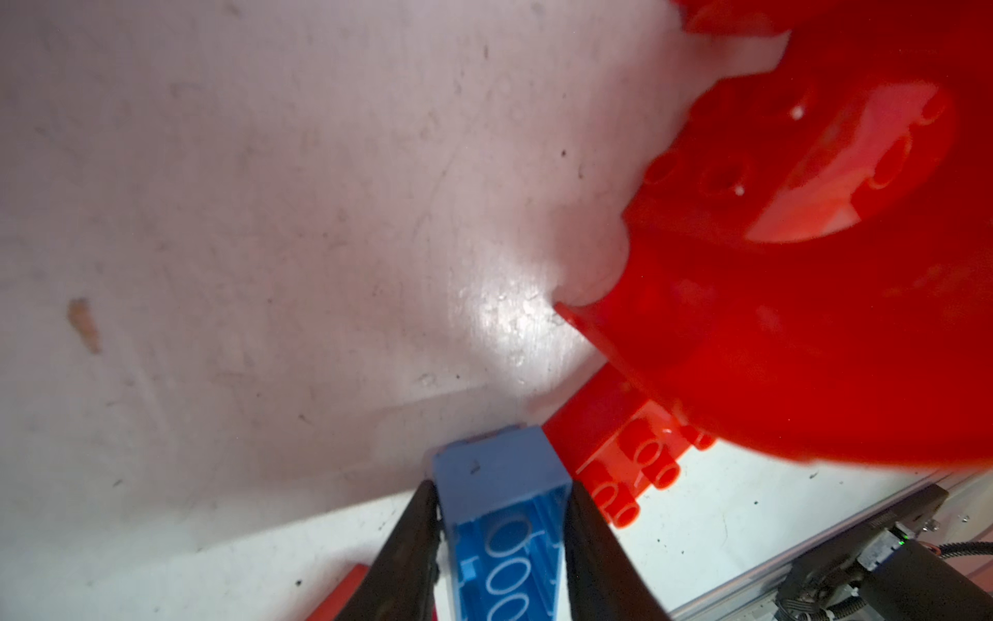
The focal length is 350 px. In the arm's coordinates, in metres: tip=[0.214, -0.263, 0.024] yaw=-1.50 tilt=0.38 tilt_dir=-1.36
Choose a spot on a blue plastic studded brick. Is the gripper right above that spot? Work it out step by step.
Blue plastic studded brick: pixel (501, 477)
Going straight down, the gripper lands at: (497, 502)
Offset right in the image ≈ 0.000 m
Offset up in the image ≈ 0.012 m
Image right, in the arm's axes = (cos(yaw), sin(yaw)) = (cos(-1.50), sin(-1.50)) = (0.071, -0.997)
Image up, in the arm's axes = (-sin(yaw), cos(yaw)) = (0.997, 0.071)
Move = offset right × image right + offset up × image up = 0.000 × (0.071, -0.997) + 0.012 × (0.997, 0.071) = (0.012, 0.001) m
Target = tip + move = (0.214, -0.263) + (0.012, 0.001) = (0.226, -0.262) m
Length of the move = √(0.012² + 0.001²) = 0.012 m
Lined up (within 0.02 m)? 0.012 < 0.02, so yes
